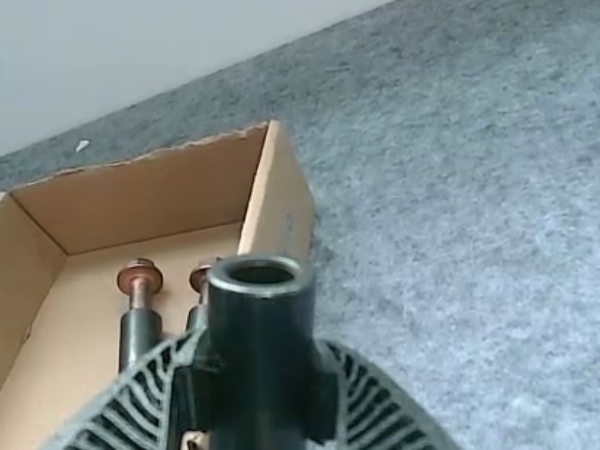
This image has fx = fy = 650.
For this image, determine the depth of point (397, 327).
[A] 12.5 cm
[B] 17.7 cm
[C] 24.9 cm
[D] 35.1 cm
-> C
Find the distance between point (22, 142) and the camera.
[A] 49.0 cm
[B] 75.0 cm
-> A
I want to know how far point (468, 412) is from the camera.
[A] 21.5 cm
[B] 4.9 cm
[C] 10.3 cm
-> A
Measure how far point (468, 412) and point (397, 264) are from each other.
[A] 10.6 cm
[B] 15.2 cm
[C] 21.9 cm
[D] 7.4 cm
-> D
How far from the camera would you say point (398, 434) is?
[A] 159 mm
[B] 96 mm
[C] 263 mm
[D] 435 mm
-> B
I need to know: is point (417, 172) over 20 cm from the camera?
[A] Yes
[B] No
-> A
